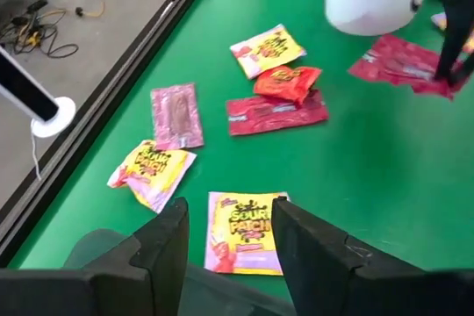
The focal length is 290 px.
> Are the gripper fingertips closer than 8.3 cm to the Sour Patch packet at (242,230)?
Nope
